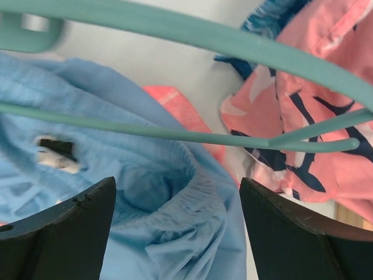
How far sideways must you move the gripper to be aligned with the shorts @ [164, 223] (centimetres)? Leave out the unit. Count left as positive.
+0.9

